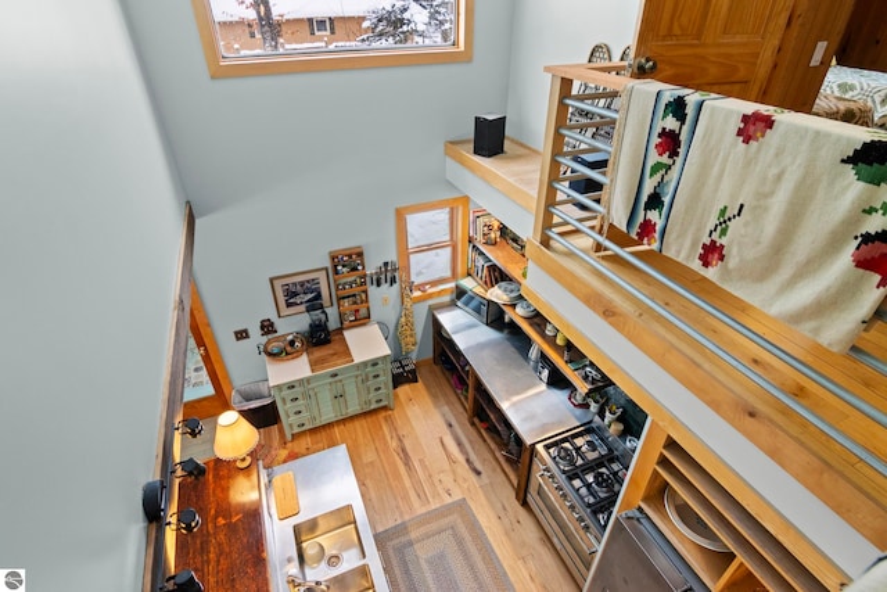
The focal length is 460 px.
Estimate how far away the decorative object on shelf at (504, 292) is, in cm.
431.2
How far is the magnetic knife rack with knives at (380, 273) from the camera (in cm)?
450.8
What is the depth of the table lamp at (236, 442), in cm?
281.4
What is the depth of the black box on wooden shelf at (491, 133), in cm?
355.3
